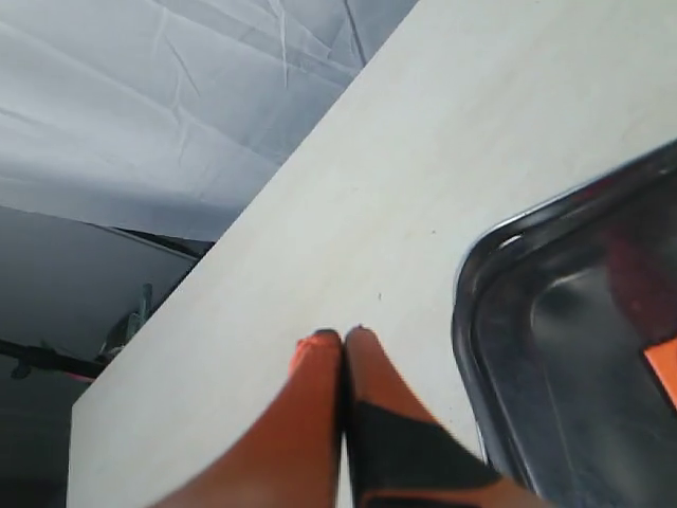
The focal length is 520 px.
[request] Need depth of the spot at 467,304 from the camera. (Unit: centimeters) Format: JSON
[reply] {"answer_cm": 28.5}
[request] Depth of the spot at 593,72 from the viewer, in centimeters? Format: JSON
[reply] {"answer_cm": 34.7}
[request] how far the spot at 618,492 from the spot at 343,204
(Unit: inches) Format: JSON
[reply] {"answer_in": 12.3}
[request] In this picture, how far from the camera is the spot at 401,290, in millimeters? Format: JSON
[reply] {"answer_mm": 400}
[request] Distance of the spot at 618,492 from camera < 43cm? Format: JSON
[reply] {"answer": true}
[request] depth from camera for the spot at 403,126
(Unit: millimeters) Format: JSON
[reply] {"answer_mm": 471}
